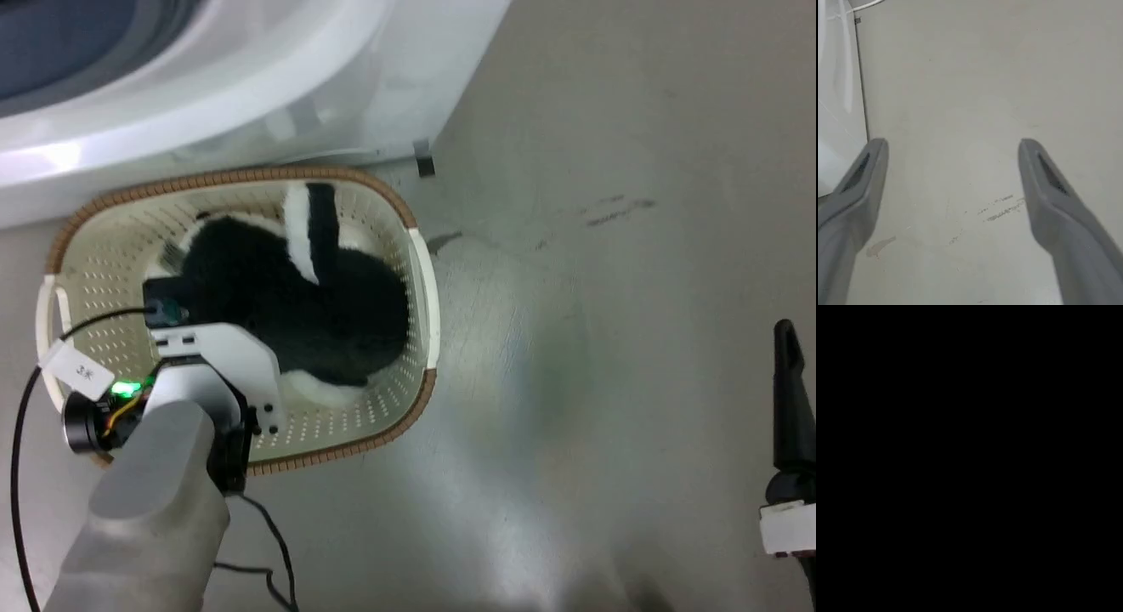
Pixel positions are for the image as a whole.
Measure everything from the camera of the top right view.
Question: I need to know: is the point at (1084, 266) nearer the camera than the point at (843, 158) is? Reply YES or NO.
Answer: YES

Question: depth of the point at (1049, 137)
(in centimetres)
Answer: 50.0cm

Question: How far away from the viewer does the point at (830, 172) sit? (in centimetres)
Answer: 42.7cm

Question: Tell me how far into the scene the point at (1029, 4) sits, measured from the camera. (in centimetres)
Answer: 64.2cm

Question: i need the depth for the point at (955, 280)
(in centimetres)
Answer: 42.5cm

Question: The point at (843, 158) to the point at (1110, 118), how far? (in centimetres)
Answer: 38.3cm

